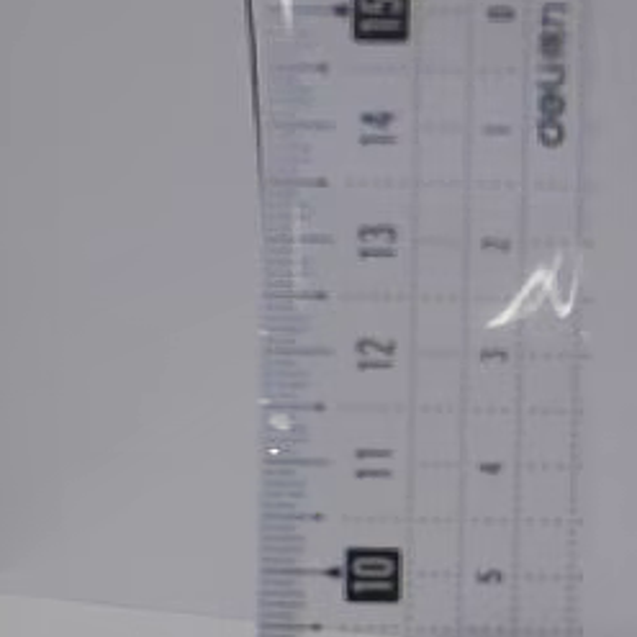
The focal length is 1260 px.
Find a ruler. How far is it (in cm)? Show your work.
Pixel: (422, 106)
Edges: (260, 540), (579, 540)
Span in pixels = 579 − 260 = 319 px
True span ≈ 2.9 cm
Depth = focal length × true span / span in pixels = 1260 × 2.9 / 319 = 11.5 cm
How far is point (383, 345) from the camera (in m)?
0.114
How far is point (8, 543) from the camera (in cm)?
104.7
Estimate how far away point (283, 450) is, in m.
0.115
